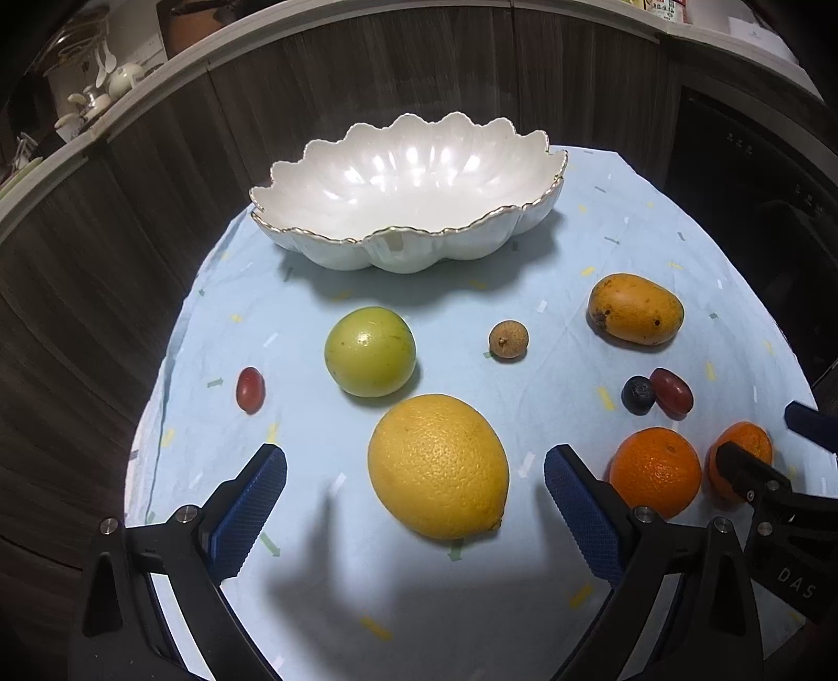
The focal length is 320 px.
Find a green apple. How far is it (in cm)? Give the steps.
Position in the image: (371, 348)
Endpoints: (331, 375), (410, 331)
Apparent size = √((410 − 331)² + (375 − 331)²) = 90 px
Physical size ≈ 4.6 cm
Depth = focal length × physical size / apparent size = 320 × 4.6 / 90 = 16.4 cm
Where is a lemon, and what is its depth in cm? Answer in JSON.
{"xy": [438, 467], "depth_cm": 10.5}
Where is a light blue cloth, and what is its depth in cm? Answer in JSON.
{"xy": [359, 599], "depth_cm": 11.6}
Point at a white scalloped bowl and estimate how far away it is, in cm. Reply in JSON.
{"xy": [403, 197], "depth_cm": 31.4}
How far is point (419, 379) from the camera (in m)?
0.185
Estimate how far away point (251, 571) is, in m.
0.125
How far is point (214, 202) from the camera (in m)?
0.596
